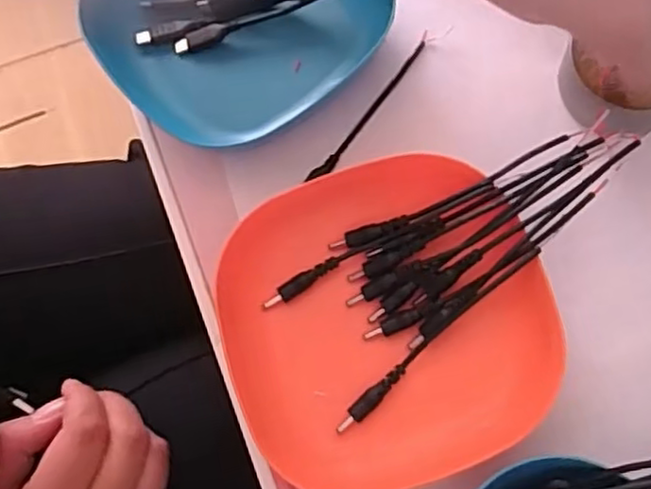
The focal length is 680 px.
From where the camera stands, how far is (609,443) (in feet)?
0.935

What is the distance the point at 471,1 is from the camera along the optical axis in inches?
13.58

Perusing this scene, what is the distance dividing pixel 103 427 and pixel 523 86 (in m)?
0.265

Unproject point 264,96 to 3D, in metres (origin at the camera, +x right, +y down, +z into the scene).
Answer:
(-0.031, -0.077, 0.361)

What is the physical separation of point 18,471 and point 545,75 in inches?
12.60

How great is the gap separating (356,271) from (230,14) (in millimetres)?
155

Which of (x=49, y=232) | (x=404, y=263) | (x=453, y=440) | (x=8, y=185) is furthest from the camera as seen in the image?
(x=8, y=185)

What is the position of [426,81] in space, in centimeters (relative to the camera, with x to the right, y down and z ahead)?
(5.4, -8.6, 35.4)

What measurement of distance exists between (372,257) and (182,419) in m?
0.469

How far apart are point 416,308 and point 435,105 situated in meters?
0.112

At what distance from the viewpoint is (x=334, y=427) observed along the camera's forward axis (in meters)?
0.303

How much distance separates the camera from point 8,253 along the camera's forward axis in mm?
401

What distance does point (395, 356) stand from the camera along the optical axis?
0.311 metres

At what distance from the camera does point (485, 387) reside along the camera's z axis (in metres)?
0.291

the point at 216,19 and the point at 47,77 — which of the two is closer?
the point at 216,19

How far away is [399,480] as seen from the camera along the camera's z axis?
272mm

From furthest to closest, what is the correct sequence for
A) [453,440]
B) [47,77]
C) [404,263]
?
1. [47,77]
2. [404,263]
3. [453,440]

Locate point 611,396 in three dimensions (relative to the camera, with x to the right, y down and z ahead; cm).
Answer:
(13.0, 6.9, 29.3)

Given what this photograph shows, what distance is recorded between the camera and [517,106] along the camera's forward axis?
13.58 inches

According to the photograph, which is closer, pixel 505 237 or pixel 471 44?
pixel 505 237

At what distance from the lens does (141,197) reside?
41.7cm

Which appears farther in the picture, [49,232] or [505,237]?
[49,232]

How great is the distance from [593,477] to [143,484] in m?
0.206
